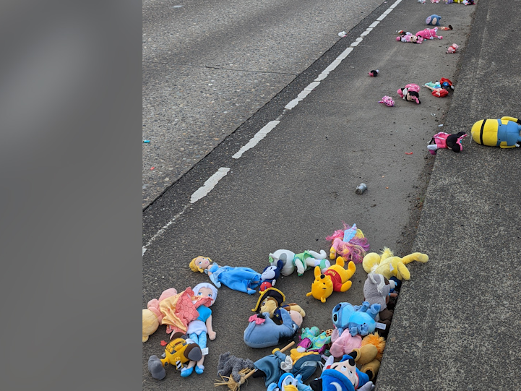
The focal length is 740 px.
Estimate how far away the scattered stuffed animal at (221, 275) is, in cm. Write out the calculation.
Opposite edges: (189, 266), (260, 284)
Physical size ~ 36.0 cm
Size in pixels = sqrt((260 - 189)**2 + (284 - 266)**2) = 73 px
Depth = focal length * physical size / size in pixels = 740 * 36.0 / 73 = 364.9 cm
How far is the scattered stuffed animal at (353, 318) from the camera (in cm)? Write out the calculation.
Opposite edges: (333, 324), (380, 325)
Physical size ~ 20.5 cm
Size in pixels = sqrt((380 - 333)**2 + (325 - 324)**2) = 47 px
Depth = focal length * physical size / size in pixels = 740 * 20.5 / 47 = 322.8 cm
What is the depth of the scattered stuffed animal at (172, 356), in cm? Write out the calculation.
Opposite edges: (148, 358), (204, 358)
Physical size ~ 22.5 cm
Size in pixels = 204 - 148 = 56 px
Depth = focal length * physical size / size in pixels = 740 * 22.5 / 56 = 297.3 cm
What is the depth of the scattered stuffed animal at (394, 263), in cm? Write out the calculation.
Opposite edges: (367, 253), (426, 262)
Physical size ~ 28.4 cm
Size in pixels = sqrt((426 - 367)**2 + (262 - 253)**2) = 60 px
Depth = focal length * physical size / size in pixels = 740 * 28.4 / 60 = 350.3 cm
